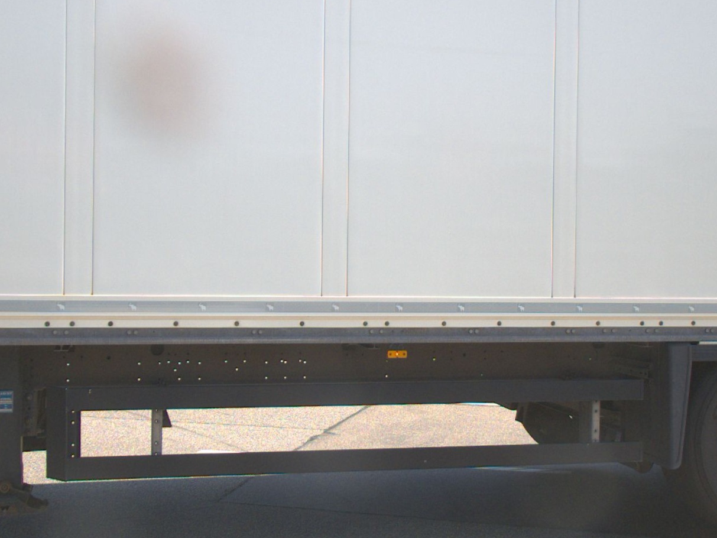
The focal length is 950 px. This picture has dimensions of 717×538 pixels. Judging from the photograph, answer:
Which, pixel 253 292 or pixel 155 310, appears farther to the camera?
pixel 253 292

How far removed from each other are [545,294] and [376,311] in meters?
1.07

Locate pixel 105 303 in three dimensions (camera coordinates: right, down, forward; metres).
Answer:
(-1.18, 0.15, 4.41)

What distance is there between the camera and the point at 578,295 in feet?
17.5

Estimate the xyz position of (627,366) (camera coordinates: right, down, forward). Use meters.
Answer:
(1.50, 0.52, 5.38)

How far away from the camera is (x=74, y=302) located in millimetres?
4363

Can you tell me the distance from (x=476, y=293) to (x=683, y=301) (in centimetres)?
110

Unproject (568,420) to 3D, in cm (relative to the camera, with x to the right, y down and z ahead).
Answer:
(151, 104, 692)

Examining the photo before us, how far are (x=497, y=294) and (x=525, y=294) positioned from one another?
156mm

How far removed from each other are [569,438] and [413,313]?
9.84ft

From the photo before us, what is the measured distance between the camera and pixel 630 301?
16.4 ft

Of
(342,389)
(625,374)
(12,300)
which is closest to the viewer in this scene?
(12,300)

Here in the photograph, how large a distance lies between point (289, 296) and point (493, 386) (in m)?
3.02

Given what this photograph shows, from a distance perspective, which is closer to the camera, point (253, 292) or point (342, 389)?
point (253, 292)

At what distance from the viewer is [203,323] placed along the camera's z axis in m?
4.81

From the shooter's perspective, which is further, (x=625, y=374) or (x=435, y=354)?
(x=625, y=374)

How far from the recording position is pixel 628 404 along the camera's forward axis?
5647 millimetres

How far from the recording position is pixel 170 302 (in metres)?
4.47

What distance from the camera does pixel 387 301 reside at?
468cm

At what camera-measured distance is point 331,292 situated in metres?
4.97

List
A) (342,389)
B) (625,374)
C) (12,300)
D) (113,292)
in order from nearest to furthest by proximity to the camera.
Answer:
(12,300) < (113,292) < (625,374) < (342,389)

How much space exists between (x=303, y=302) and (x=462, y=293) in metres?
0.97

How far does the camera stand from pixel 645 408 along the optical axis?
216 inches
